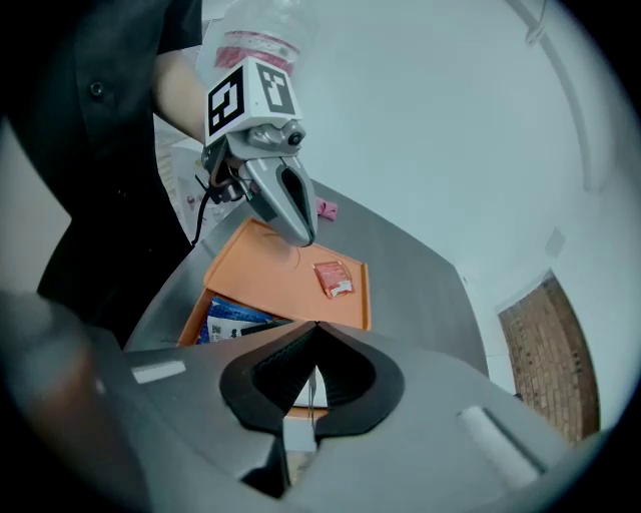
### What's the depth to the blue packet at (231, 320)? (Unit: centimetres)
18.9 cm, roughly.

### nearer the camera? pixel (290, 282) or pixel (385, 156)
Closer: pixel (290, 282)

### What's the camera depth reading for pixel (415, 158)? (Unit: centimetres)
It's roughly 50.1 cm from the lens.

